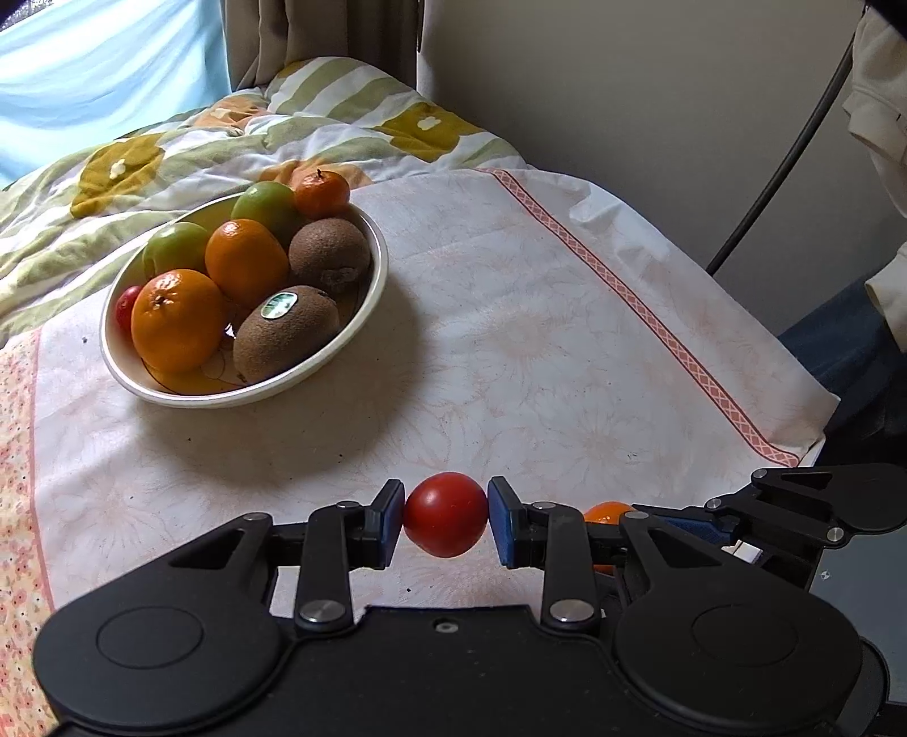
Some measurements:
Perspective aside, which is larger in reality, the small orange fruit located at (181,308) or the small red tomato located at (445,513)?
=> small orange fruit
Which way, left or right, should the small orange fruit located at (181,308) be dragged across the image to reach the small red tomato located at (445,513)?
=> right
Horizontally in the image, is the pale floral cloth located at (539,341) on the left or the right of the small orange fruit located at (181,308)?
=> right
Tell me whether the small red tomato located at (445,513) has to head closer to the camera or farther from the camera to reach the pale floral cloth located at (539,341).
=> farther
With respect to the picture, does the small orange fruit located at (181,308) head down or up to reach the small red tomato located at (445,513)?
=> down
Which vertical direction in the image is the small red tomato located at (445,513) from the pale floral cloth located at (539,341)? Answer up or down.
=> down
